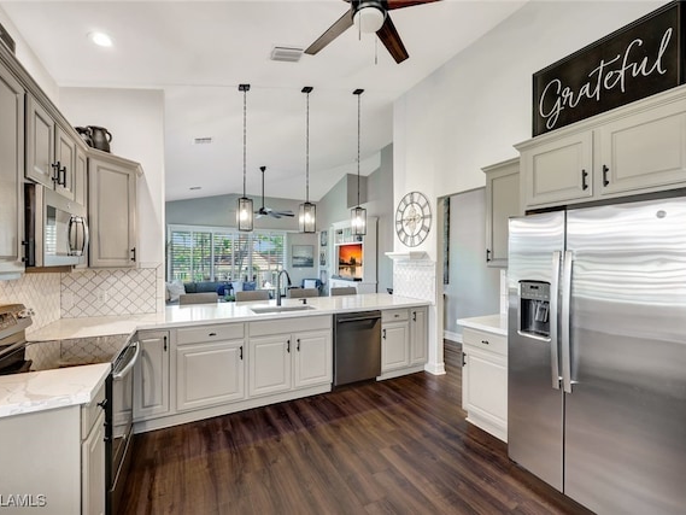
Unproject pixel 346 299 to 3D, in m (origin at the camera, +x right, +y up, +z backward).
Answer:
(0.05, -0.53, -4.28)

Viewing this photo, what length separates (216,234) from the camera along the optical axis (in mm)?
9546

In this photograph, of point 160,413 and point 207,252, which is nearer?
point 160,413

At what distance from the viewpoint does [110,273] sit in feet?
10.5

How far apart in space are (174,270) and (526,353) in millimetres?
8776

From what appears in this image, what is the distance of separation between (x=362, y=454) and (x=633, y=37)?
11.0 feet

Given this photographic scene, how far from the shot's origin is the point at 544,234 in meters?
2.07

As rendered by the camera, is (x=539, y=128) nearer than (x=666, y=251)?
No

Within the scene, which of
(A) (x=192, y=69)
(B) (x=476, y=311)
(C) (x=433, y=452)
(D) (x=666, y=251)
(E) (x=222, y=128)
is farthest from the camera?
(B) (x=476, y=311)

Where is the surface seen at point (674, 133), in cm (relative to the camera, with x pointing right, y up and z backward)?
(162, 61, -162)

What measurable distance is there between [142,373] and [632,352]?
3240mm

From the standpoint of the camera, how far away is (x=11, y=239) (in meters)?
1.54

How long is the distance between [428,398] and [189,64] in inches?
153

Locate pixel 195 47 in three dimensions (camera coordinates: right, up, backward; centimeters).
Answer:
(-121, 173, -282)

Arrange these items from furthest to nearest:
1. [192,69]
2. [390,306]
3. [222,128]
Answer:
[222,128], [390,306], [192,69]

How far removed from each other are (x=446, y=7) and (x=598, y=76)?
4.28 feet

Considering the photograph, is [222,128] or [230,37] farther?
[222,128]

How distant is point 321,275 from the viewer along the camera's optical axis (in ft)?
34.9

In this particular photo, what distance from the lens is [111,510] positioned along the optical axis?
1.76 metres

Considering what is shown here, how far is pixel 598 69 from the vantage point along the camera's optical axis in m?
2.32

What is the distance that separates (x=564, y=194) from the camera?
2.12m

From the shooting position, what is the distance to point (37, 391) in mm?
1406

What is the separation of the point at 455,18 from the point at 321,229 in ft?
25.2
